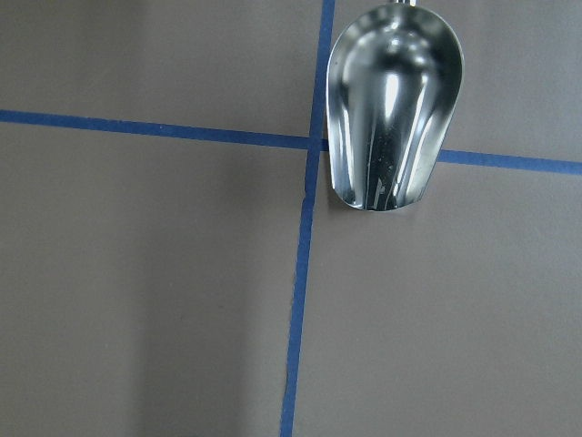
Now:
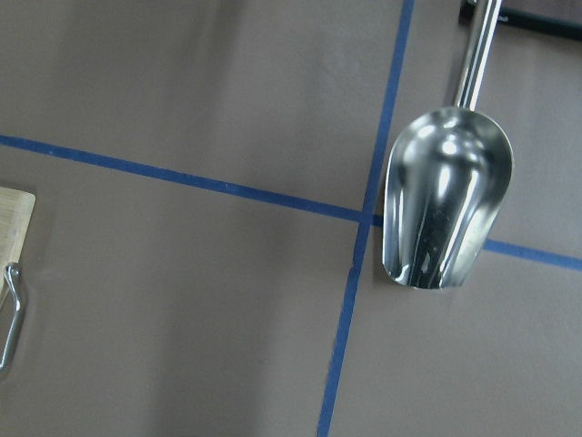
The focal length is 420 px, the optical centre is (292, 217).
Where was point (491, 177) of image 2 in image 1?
[441, 79]
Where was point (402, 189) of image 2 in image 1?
[346, 108]
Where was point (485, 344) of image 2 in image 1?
[452, 261]
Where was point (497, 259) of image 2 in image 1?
[458, 170]
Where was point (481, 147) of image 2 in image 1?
[427, 46]
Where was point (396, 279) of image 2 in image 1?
[352, 205]
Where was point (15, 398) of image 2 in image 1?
out of view
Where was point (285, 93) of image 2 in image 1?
[211, 17]
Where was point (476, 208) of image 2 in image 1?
[429, 115]
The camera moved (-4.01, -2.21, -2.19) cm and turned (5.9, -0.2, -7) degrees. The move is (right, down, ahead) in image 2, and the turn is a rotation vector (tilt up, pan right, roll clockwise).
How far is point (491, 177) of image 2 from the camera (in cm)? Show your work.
Same point in image 1: (441, 79)
Lens distortion: small
With the camera's turn undone = (441, 79) rotated by (-5.9, 0.2, 7) degrees = (452, 144)
Disparity in x = 452 - 491 = -39 px
Pixels from centre = 452 - 292 = 160 px
Depth = (focal length * move right - pixels from centre * move ahead) / disparity = (420 * (-4.01) - 160 * (-2.19)) / (-39) = (-1684.2 - (-350.4)) / (-39) = -1333.8 / (-39) = 34.2 cm
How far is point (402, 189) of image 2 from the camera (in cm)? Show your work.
Same point in image 1: (346, 108)
Lens distortion: small
With the camera's turn undone = (346, 108) rotated by (-5.9, 0.2, 7) degrees = (356, 160)
Disparity in x = 356 - 402 = -46 px
Pixels from centre = 356 - 292 = 64 px
Depth = (focal length * move right - pixels from centre * move ahead) / disparity = (420 * (-4.01) - 64 * (-2.19)) / (-46) = (-1684.2 - (-140.16)) / (-46) = -1544.04 / (-46) = 33.6 cm
